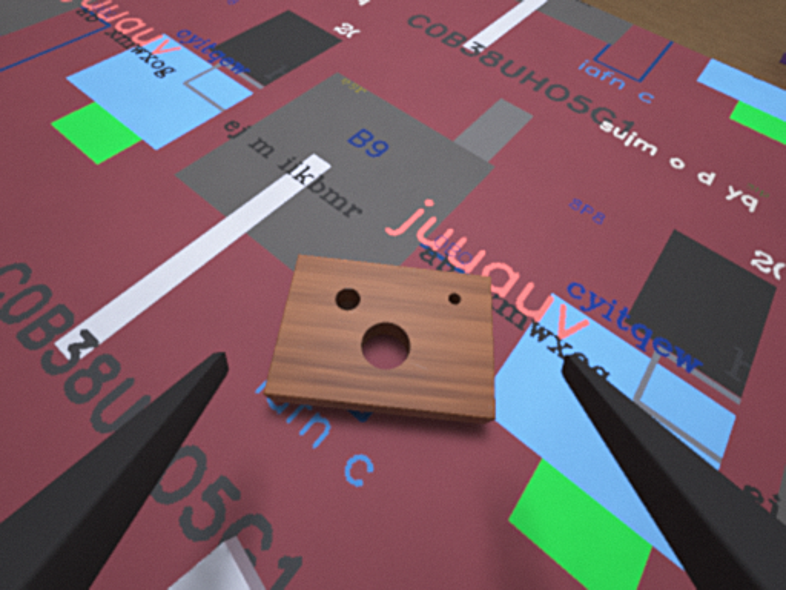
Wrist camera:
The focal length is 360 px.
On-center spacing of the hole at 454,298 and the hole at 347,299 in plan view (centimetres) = 4.7
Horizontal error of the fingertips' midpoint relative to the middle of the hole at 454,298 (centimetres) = 5.3
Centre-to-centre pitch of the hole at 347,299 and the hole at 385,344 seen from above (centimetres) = 2.6
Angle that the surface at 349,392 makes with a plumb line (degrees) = 90
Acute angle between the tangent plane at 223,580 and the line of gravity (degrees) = 90
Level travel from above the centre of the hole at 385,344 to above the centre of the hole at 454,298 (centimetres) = 3.7
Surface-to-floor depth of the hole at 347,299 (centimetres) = 1.3
